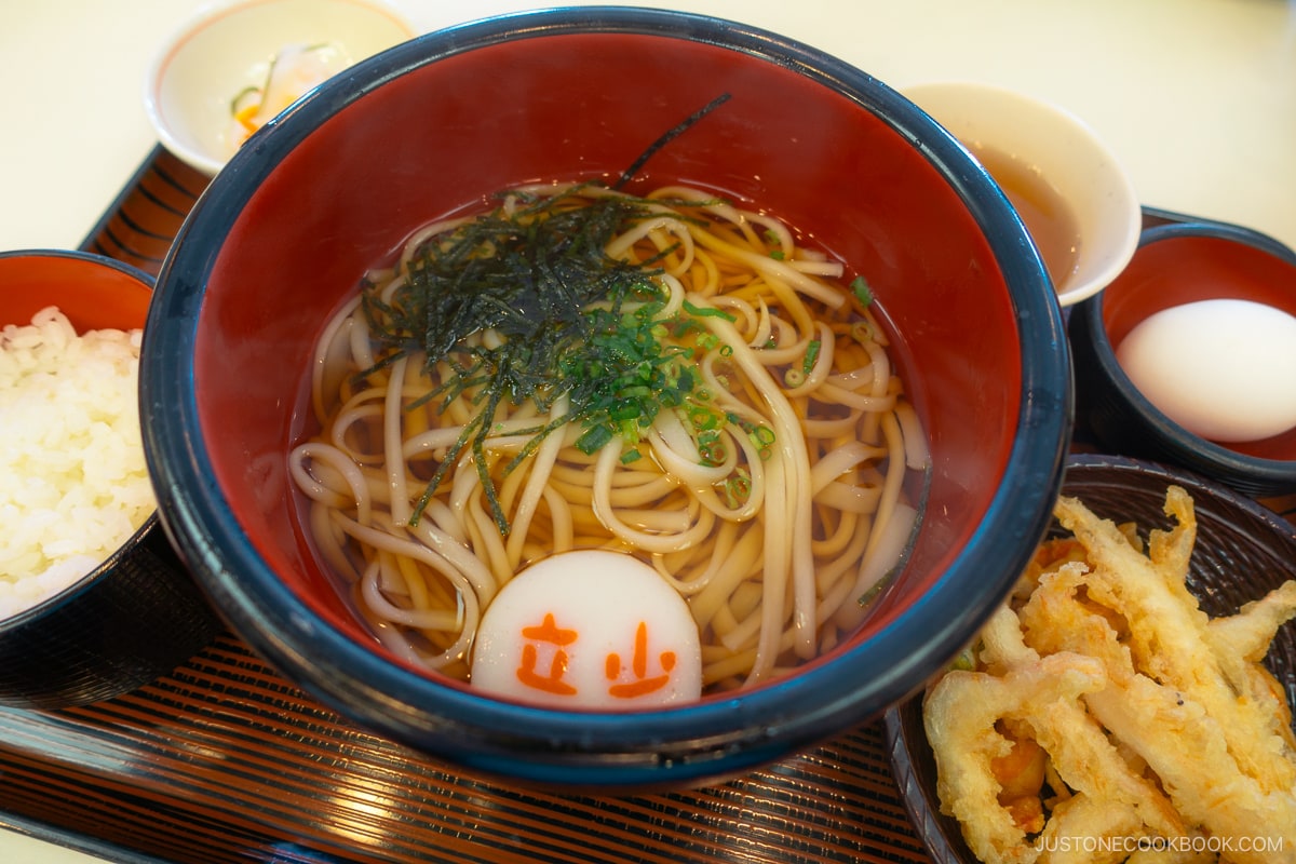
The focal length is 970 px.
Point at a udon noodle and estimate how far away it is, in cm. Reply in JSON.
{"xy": [633, 460], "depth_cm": 23.7}
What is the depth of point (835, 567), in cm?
22.8
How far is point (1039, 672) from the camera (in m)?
0.213
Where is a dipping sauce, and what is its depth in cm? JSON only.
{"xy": [1037, 210], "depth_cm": 30.5}
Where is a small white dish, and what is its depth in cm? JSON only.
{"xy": [1048, 177], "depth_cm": 30.2}
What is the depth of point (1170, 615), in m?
0.226
